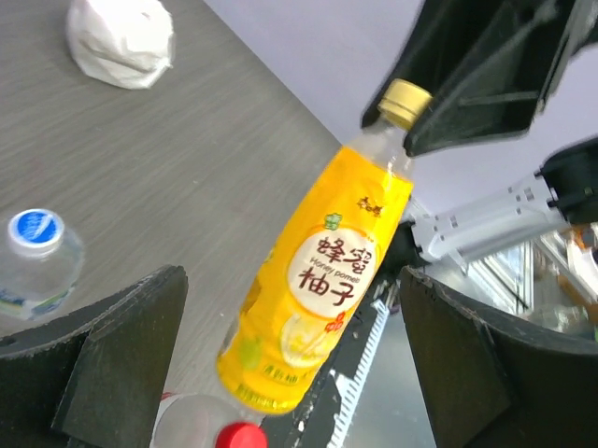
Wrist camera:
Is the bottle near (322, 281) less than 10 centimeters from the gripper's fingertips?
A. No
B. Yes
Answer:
B
